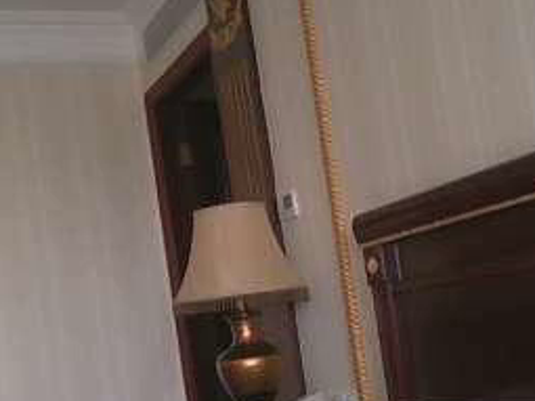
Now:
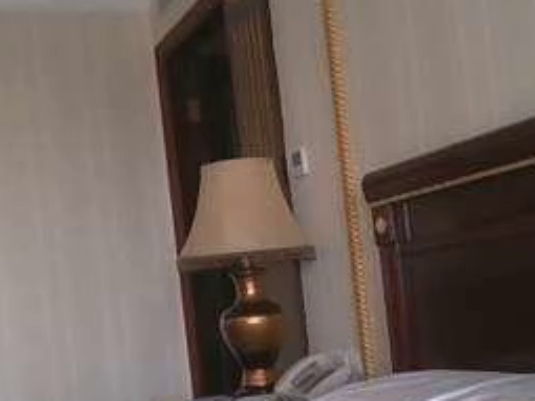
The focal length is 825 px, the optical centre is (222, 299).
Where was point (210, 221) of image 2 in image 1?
[204, 265]
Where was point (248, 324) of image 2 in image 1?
[245, 366]
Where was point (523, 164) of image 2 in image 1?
[509, 204]
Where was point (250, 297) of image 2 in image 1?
[246, 339]
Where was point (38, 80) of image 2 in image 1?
[31, 131]
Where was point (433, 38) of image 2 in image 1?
[416, 83]
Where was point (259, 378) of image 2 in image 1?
out of view
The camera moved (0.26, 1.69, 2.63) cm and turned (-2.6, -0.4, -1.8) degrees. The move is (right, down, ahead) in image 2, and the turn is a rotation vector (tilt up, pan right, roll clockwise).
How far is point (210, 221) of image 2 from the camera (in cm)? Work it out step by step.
Match in image 1: (204, 265)
Lens distortion: small
Corrected for the turn = (204, 265) rotated by (2.6, 0.4, 1.8) degrees = (211, 227)
Disparity in y = 227 − 221 = 6 px, too small to triangulate
Depth ≈ 252.0 cm
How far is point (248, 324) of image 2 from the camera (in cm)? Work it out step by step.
Match in image 1: (245, 366)
Lens distortion: small
Corrected for the turn = (245, 366) rotated by (2.6, 0.4, 1.8) degrees = (249, 329)
Disparity in y = 329 − 324 = 5 px, too small to triangulate
Depth ≈ 252.9 cm
